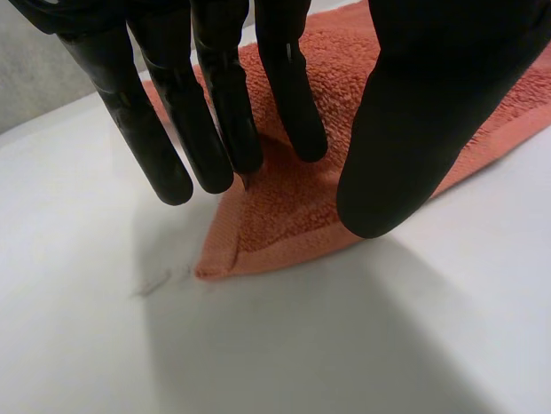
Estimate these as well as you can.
Tell me which of the spot at column 256, row 305 and the towel at column 282, row 216 is more distant from the lens.
the towel at column 282, row 216
In the actual world, the spot at column 222, row 338 is how far from the towel at column 282, row 216?
0.051 metres
How much distance separates the camera from the spot at column 182, row 277?
0.136 metres
Find which of the spot at column 19, row 314 and the spot at column 444, row 394 lies farther from the camera.
the spot at column 19, row 314
